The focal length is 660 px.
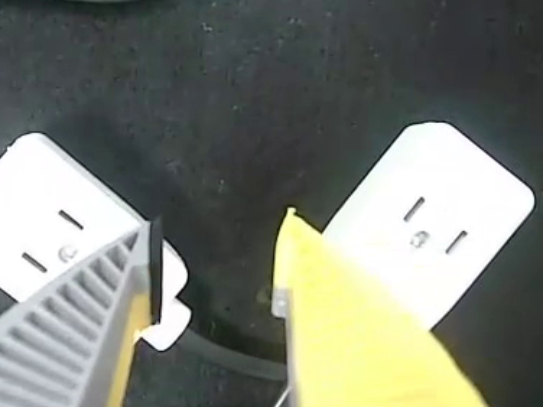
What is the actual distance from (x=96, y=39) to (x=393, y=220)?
0.080 meters

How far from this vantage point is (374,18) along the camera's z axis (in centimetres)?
16.2

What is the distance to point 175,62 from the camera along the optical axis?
0.155 m

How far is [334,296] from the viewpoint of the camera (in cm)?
11.2

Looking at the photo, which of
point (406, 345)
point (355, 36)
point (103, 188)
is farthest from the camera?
point (355, 36)

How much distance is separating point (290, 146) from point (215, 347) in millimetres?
52

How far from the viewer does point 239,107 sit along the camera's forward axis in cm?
15.8

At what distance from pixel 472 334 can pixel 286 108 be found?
72 millimetres

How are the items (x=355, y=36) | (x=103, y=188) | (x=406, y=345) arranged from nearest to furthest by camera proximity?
(x=406, y=345)
(x=103, y=188)
(x=355, y=36)

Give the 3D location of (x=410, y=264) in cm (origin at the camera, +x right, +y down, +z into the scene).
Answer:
(3.0, 1.3, 14.9)

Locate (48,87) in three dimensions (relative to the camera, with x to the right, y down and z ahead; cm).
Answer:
(-5.3, -2.7, 15.0)

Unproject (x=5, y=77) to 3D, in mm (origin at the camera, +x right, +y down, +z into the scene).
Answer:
(-63, -30, 148)

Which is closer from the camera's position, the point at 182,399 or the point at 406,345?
the point at 406,345

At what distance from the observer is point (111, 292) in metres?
0.109

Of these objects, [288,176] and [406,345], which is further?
[288,176]

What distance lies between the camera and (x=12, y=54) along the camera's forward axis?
148mm

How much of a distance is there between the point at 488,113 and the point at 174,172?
0.259ft

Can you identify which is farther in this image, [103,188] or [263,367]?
[263,367]

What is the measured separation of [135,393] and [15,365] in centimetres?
7.5

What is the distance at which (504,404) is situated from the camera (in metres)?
0.176

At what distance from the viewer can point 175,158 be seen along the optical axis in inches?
6.18

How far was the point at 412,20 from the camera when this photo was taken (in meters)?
0.164
